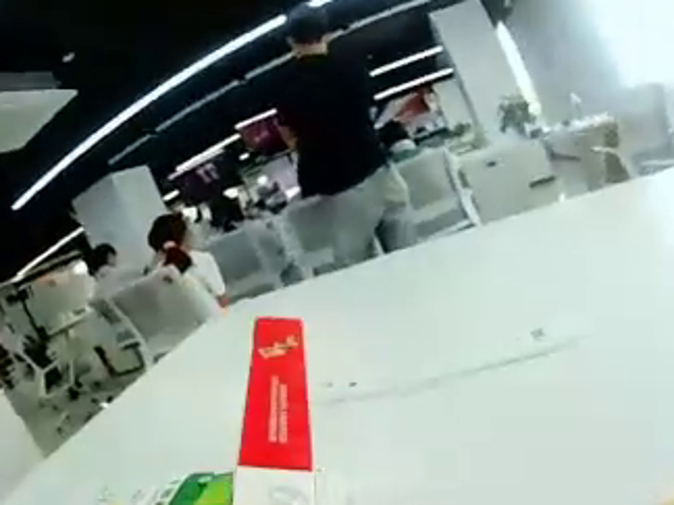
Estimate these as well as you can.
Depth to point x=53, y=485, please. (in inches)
About 17.4 in
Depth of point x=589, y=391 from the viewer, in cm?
About 29.3 cm
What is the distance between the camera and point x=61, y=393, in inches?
About 112.9 in
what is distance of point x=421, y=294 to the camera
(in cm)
About 66.2 cm
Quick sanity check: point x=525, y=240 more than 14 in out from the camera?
Yes
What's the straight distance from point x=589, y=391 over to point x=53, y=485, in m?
About 0.636 m
